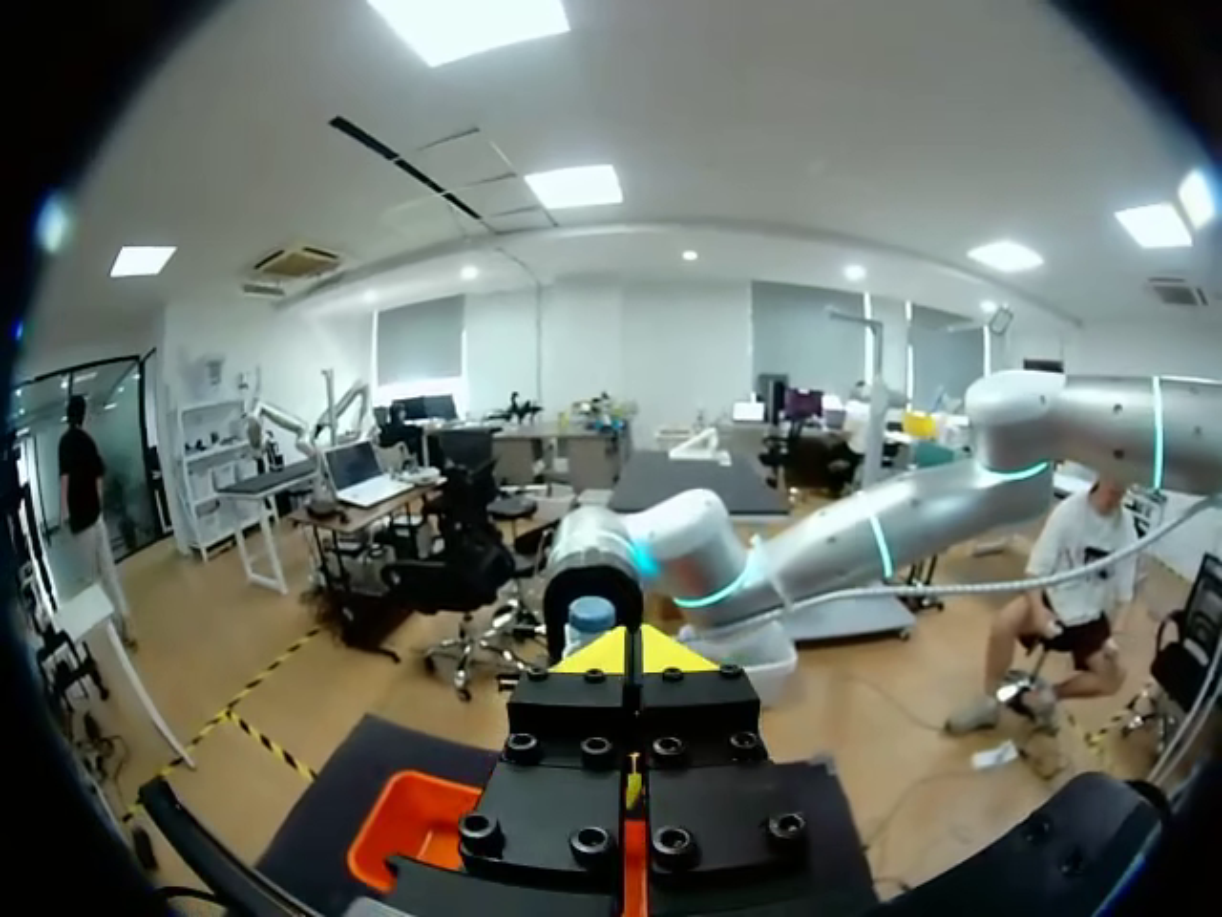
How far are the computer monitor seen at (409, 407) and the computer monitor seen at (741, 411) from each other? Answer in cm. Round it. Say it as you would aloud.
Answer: four hundred thirty-nine centimetres
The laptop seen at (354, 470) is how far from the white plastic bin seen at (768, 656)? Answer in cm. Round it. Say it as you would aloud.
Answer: two hundred thirteen centimetres
